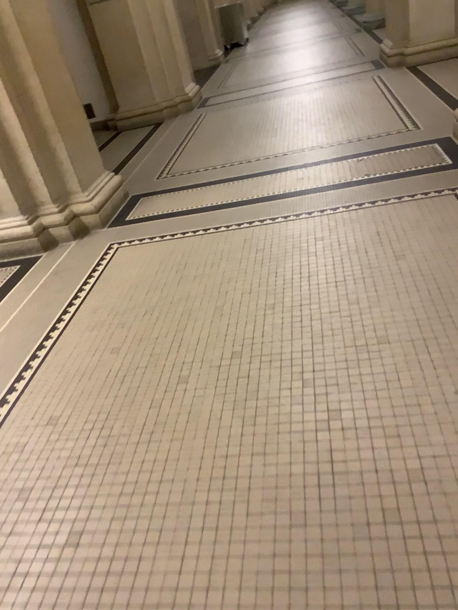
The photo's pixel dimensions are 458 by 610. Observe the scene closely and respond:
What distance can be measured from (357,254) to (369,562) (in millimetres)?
1702

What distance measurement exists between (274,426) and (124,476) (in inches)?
21.7

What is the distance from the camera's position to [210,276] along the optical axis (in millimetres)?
2865

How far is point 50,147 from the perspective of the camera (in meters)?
3.68

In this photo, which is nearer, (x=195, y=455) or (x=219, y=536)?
(x=219, y=536)

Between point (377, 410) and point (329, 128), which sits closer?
point (377, 410)

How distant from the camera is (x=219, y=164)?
15.5 feet

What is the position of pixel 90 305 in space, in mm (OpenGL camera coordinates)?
(-788, -38, -2883)

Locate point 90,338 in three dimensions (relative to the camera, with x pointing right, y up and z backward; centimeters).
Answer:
(-70, -20, -257)

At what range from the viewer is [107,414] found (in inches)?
80.1

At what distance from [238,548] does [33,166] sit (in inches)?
124

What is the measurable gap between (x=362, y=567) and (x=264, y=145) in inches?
168

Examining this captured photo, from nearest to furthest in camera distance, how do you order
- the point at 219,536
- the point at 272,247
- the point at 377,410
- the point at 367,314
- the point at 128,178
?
the point at 219,536 → the point at 377,410 → the point at 367,314 → the point at 272,247 → the point at 128,178

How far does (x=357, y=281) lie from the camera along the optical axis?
8.11 feet

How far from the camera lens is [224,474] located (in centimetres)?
165

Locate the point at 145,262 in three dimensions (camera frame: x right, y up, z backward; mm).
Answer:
(-530, 234, -3229)

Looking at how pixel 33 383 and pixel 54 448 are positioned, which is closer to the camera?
pixel 54 448

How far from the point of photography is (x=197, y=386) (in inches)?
81.1

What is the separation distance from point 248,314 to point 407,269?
32.0 inches

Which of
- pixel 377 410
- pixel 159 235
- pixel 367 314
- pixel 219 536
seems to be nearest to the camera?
pixel 219 536

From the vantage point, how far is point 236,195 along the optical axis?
392 cm

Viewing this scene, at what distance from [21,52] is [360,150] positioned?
265 centimetres

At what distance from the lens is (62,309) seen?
9.57 feet
